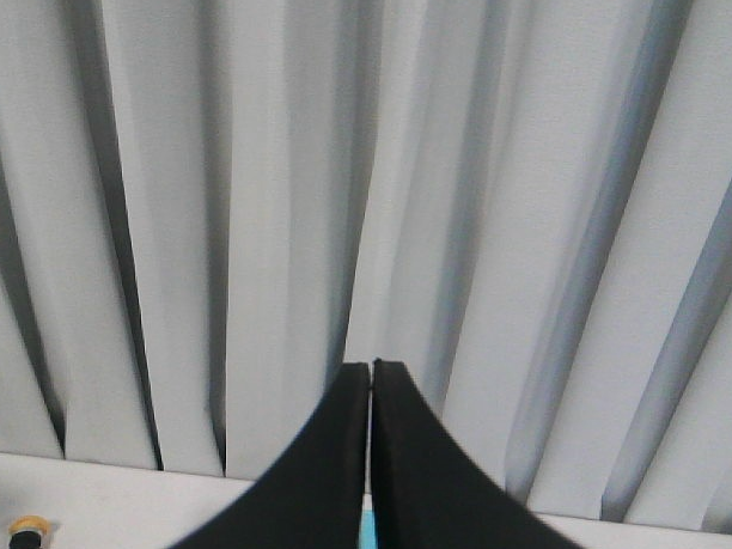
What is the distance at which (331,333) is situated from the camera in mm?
622

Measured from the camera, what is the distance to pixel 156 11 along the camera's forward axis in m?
0.462

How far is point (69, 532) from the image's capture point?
2.162 ft

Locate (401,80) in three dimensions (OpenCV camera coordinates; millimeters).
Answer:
(28, -152, 457)

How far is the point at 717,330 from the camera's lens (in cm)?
54.9

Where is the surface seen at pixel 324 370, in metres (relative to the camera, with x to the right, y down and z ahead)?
(-0.045, 0.104, 0.641)

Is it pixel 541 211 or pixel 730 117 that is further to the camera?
pixel 541 211

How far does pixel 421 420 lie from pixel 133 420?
677 millimetres

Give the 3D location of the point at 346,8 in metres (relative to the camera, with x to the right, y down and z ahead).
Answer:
(-0.015, -0.207, 0.456)

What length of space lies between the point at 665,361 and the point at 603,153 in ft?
0.793

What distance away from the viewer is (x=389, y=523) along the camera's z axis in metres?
0.081

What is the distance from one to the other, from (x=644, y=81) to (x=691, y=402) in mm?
330

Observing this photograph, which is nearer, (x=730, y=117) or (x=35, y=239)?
(x=730, y=117)

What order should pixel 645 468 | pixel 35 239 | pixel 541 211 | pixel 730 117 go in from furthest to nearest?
pixel 645 468
pixel 35 239
pixel 541 211
pixel 730 117

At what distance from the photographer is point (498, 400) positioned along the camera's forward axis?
0.627m

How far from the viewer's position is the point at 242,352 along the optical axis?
61.8cm

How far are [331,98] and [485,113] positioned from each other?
0.424 feet

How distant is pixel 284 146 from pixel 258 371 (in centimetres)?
25.3

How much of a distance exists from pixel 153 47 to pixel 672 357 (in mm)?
561

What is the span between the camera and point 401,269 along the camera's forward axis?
55.8 centimetres

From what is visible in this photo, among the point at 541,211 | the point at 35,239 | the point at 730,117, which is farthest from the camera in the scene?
the point at 35,239

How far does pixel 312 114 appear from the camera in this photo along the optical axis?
49.0 cm

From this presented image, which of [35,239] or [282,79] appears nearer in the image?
[282,79]
